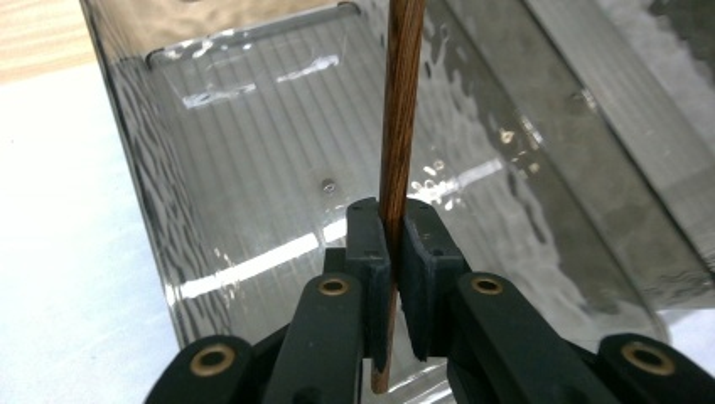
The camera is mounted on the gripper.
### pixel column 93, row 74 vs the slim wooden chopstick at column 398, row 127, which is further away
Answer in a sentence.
The more distant is pixel column 93, row 74.

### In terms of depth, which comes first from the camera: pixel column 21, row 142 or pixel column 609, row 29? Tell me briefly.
Pixel column 21, row 142, it seems.

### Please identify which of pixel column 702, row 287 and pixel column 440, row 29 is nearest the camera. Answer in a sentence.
I'd say pixel column 702, row 287.

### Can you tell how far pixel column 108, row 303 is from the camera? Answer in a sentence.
The camera is 183 millimetres from pixel column 108, row 303.

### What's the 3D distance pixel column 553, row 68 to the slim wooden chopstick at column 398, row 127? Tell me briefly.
Close to 133 millimetres.

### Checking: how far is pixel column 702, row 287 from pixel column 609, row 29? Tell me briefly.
About 229 millimetres.

